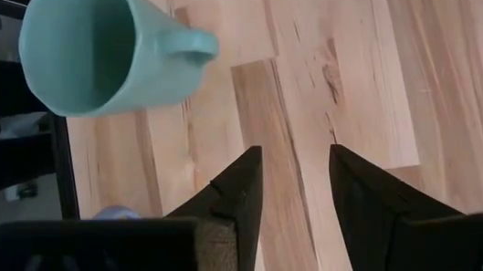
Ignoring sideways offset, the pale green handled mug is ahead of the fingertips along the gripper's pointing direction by 14.5cm.
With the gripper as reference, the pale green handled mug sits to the left.
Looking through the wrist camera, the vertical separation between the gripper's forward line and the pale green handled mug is 0.7cm up.
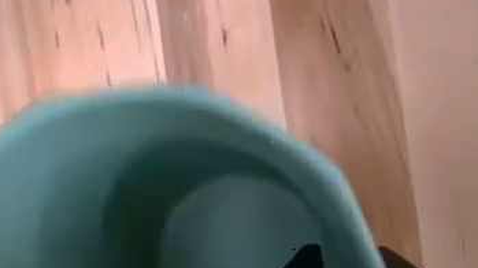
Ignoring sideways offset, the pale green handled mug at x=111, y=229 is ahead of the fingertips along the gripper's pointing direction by 2.9cm.
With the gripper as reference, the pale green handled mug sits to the left.
